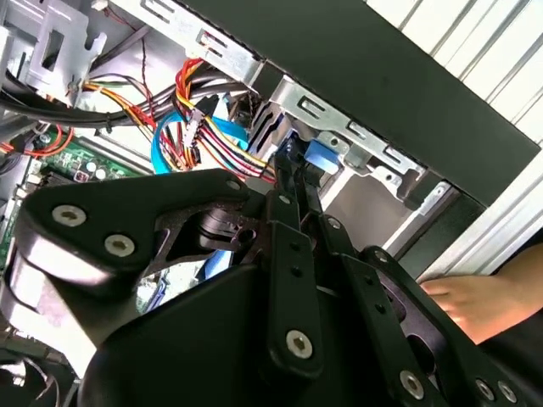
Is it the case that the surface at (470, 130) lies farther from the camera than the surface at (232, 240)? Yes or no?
Yes
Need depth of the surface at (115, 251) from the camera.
6.7 centimeters
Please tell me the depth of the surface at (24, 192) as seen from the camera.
28.9 centimeters
